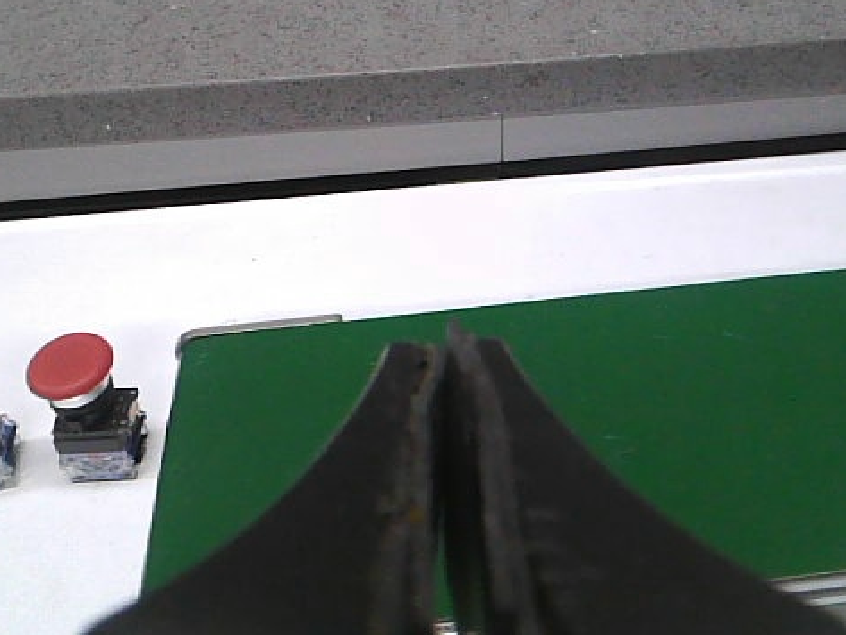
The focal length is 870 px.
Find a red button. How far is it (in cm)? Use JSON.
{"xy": [70, 365], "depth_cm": 40.9}
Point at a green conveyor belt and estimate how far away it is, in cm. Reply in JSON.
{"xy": [814, 419], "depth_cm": 37.1}
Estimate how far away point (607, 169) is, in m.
0.632
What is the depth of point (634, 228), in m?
0.576
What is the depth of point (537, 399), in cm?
8.9
